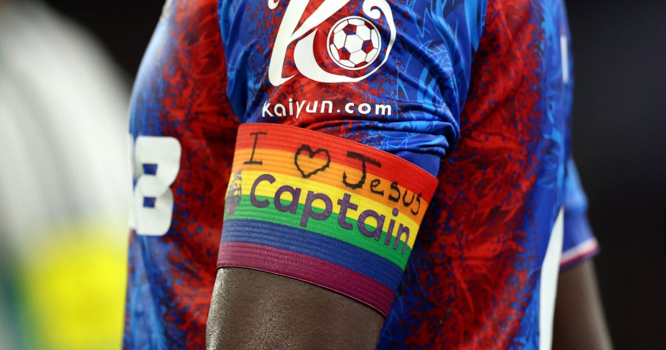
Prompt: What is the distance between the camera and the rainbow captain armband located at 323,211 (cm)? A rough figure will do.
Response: 61 centimetres

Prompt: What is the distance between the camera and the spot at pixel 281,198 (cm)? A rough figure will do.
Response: 61 centimetres

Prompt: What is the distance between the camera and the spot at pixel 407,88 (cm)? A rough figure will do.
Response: 62 centimetres

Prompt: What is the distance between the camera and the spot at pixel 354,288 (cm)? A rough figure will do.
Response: 60 centimetres

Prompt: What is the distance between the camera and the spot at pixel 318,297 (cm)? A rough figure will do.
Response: 60 centimetres

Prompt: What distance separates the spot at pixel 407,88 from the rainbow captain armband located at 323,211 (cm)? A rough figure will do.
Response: 9 centimetres

